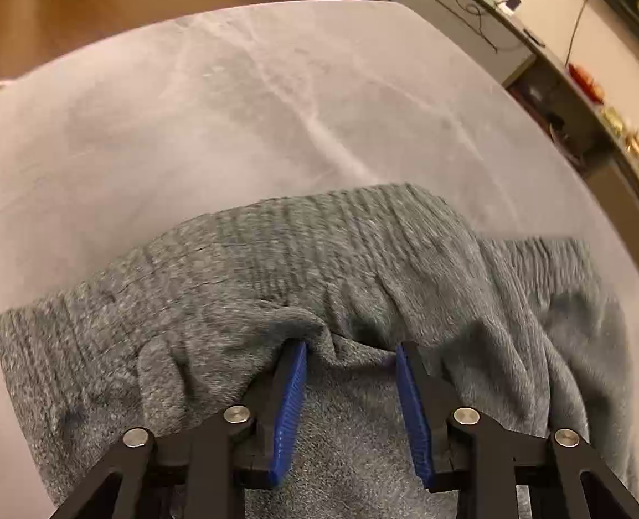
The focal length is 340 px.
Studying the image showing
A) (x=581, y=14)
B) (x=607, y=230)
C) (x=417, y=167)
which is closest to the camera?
(x=417, y=167)

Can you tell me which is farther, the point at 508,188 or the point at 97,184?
the point at 508,188

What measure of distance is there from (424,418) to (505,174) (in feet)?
0.854

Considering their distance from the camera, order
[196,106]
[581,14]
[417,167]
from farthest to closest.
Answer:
1. [581,14]
2. [417,167]
3. [196,106]

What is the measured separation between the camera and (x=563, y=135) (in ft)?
3.900

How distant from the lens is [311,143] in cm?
17.3

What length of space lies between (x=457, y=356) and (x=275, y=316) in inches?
2.97

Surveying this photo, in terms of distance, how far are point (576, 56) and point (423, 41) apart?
4.708ft

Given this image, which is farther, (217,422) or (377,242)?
(377,242)

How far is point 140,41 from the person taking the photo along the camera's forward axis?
0.153m

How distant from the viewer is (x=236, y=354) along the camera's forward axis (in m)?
0.101

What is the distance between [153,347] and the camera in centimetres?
9.8

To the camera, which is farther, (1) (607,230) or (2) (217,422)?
(1) (607,230)

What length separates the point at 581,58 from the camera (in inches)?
40.02

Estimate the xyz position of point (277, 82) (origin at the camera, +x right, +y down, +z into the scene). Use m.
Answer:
(-0.026, -0.103, 0.180)

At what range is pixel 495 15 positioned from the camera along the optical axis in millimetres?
950

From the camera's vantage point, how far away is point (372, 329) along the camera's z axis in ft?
0.398

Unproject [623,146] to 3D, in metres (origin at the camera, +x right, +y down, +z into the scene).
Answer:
(1.278, -0.494, 0.970)

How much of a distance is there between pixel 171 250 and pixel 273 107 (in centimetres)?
10.0

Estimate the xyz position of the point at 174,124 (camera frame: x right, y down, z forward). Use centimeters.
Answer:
(-6.8, -6.2, 14.1)

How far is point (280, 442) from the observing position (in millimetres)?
70

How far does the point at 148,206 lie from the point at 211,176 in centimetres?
3.1

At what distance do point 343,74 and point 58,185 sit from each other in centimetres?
18.8
